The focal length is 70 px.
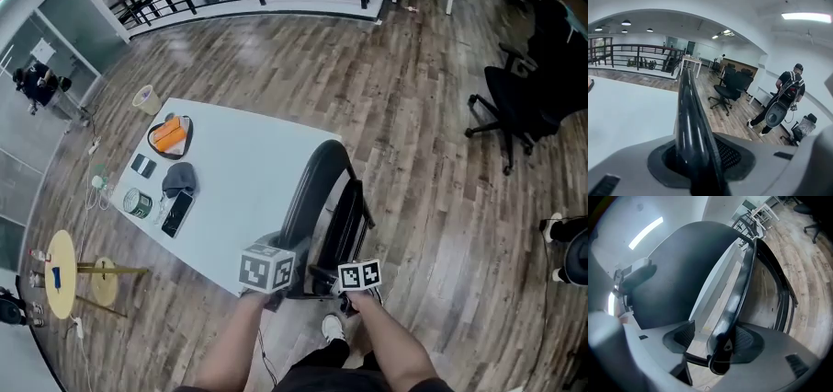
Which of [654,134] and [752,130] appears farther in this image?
[752,130]

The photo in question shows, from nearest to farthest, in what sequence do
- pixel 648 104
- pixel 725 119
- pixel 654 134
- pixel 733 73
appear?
1. pixel 654 134
2. pixel 648 104
3. pixel 725 119
4. pixel 733 73

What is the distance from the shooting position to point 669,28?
3.551 meters

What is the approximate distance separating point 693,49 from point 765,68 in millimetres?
4809

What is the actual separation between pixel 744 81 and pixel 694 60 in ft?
7.318

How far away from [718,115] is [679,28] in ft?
20.070

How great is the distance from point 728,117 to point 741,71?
1254 millimetres

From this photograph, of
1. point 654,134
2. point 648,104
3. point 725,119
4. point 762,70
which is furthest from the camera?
point 762,70

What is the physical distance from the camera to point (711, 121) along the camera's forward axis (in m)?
1.414

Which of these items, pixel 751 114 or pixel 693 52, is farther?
pixel 693 52

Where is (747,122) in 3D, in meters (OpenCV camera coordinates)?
(0.878, 0.566, 1.685)

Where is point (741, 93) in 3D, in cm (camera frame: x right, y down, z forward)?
(157.0, -22.6, 366.3)

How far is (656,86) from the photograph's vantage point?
1702 millimetres

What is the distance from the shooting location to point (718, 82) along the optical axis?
12.606 ft

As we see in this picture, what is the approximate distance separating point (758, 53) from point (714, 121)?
4159mm

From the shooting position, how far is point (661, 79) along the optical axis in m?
2.087

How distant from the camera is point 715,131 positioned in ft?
4.105

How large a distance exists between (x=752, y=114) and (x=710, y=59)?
16.699 ft

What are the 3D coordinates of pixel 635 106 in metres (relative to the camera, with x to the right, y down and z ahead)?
(-0.360, 0.045, 0.258)

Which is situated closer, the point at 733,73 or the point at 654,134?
the point at 654,134

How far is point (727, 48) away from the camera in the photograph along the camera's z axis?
5512 mm

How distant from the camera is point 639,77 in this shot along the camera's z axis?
174.1 centimetres

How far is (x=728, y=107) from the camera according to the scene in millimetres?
2068
